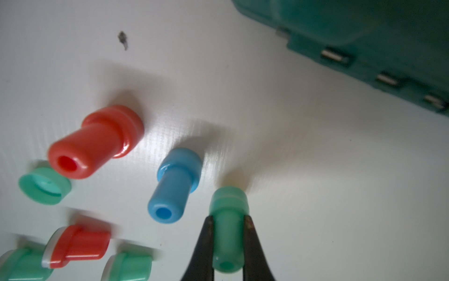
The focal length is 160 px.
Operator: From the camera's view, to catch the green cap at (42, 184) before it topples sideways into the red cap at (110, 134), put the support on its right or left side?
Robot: right
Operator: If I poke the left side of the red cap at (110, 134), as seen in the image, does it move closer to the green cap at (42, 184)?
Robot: no
